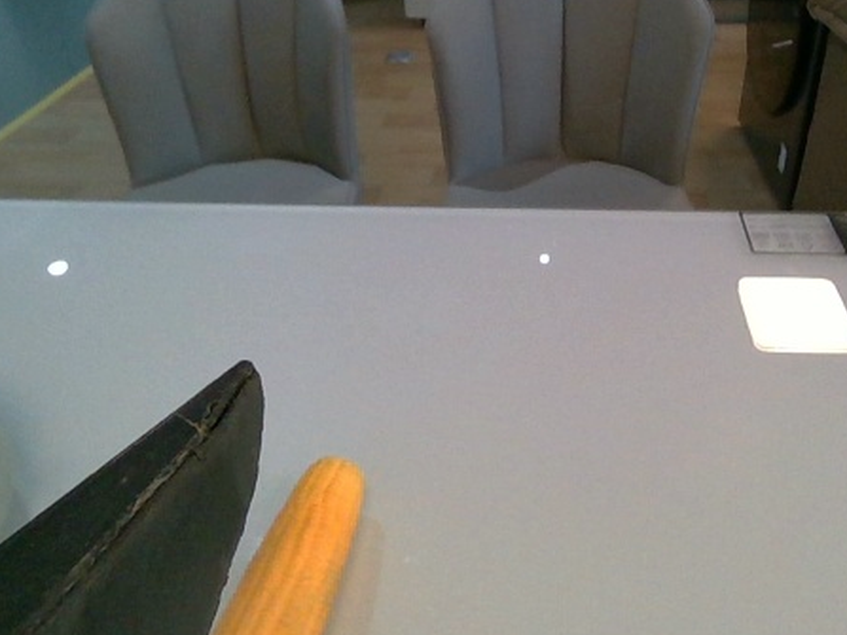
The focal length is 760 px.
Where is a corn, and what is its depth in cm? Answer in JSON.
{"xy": [287, 573], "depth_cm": 38.9}
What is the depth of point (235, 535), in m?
0.09
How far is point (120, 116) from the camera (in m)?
1.30
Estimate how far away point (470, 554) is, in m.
0.46
